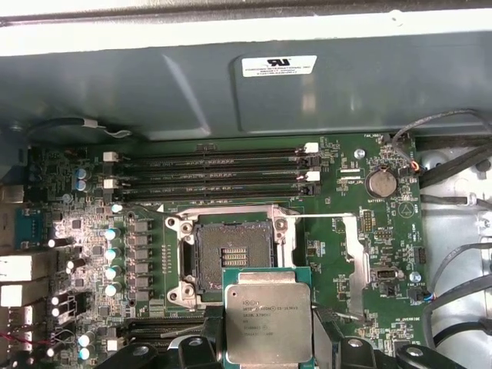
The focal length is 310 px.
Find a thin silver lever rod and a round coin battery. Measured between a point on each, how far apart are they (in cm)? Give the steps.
Thin silver lever rod: at (327, 215), depth ≈ 22.9 cm
Round coin battery: at (378, 184), depth ≈ 22.6 cm
Offset across the image ≈ 4.5 cm
Depth offset = 22.9 - 22.6 = 0.3 cm
Total distance = √(offset across the image² + depth offset²) = √(4.5² + 0.3²) = 4.5 cm
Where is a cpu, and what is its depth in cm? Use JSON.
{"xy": [268, 324], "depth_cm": 14.2}
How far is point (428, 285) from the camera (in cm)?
23.5
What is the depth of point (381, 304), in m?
0.225
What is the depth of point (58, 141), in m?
0.227
